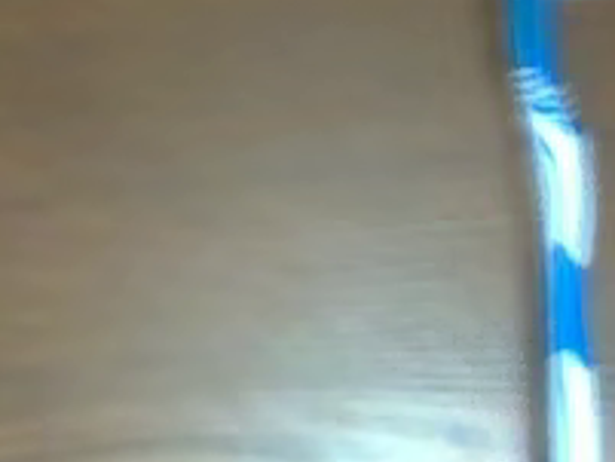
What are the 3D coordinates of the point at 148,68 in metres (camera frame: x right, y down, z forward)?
(-0.042, -0.043, 0.261)

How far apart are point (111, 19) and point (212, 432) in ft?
0.401

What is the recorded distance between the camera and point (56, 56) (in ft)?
0.828

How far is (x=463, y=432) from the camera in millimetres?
318

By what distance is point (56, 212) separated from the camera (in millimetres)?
263

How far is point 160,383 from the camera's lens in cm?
28.5

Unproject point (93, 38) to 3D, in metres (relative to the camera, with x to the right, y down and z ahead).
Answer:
(-0.055, -0.050, 0.254)

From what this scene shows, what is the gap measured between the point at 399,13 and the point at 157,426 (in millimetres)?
133

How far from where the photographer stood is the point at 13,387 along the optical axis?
27.2cm

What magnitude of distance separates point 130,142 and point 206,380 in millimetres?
73

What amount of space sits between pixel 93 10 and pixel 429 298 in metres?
0.126

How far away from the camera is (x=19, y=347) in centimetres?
27.0

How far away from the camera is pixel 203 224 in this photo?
0.908 ft

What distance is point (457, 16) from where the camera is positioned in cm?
28.4

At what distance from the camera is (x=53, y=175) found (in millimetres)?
260

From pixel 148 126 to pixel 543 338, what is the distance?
0.132 m

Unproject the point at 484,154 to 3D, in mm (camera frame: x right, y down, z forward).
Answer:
(47, -22, 297)

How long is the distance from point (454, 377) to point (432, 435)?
1.9cm
